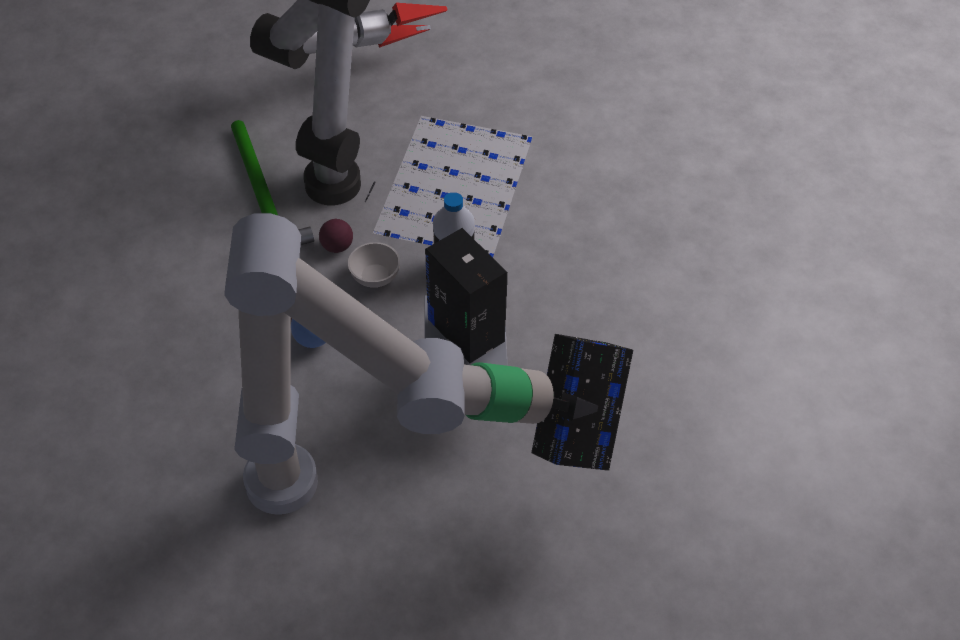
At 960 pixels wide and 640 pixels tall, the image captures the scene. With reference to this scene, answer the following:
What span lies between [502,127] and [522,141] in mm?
51

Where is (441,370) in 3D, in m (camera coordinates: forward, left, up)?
(1.431, 0.045, -0.059)

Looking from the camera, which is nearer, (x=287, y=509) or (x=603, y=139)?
(x=287, y=509)

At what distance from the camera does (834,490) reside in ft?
5.831

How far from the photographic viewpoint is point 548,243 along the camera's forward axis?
2.060 meters

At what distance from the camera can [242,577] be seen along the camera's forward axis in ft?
5.531

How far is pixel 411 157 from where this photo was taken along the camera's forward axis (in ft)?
7.149

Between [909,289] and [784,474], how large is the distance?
1.426 ft

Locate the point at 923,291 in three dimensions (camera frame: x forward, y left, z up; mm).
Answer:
(2004, -727, 47)

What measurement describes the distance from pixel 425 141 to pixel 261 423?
30.98 inches

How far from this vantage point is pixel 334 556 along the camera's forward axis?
170.6 centimetres

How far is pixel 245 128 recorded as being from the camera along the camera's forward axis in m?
2.192

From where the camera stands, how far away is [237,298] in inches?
53.59

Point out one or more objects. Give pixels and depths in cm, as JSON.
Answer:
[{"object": "bowl", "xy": [374, 264], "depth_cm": 202.3}]

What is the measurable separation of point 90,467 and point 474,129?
2.968 feet

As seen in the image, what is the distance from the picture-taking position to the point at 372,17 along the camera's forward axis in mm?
2161

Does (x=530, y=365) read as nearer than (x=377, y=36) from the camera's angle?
Yes
